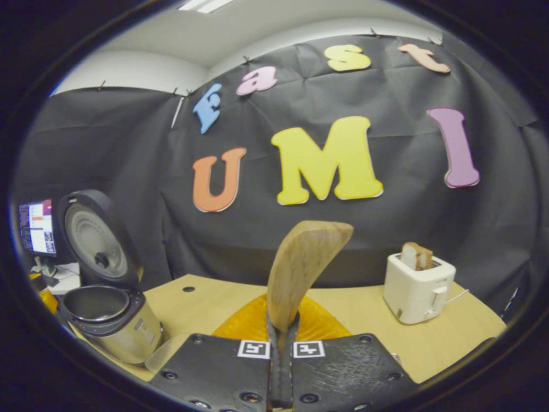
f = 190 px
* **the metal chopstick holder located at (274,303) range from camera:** no metal chopstick holder in view
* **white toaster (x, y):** (418,281)
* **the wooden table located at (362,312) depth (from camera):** 0.399 metres
